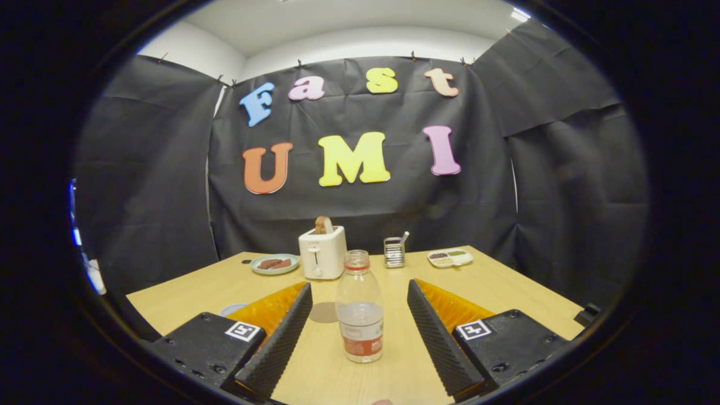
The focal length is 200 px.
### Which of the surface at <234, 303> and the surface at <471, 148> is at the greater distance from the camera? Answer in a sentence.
That's the surface at <471, 148>.

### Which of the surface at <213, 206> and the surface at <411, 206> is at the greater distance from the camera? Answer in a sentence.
That's the surface at <213, 206>.

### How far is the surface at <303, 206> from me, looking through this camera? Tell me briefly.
0.948 m or so.

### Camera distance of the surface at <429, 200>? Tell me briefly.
Around 0.881 m.

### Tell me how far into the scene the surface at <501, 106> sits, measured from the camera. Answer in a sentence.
That's 0.793 m.

